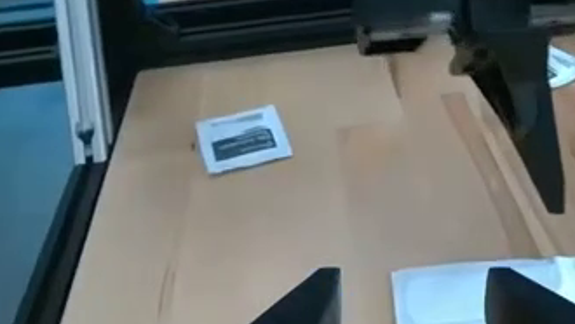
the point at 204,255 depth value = 11.3 inches
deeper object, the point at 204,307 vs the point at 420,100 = the point at 420,100
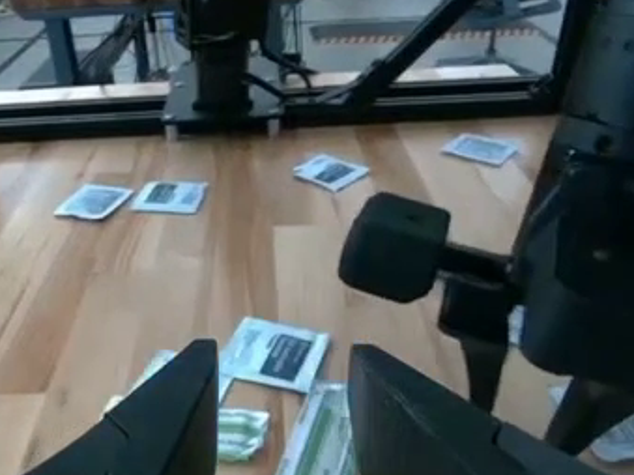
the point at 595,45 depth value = 8.5 inches
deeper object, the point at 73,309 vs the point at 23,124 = the point at 23,124
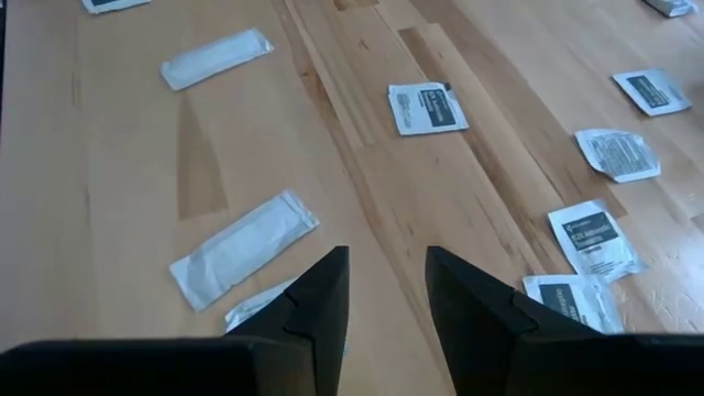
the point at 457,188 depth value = 10.0 inches
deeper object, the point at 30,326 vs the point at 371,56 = the point at 371,56
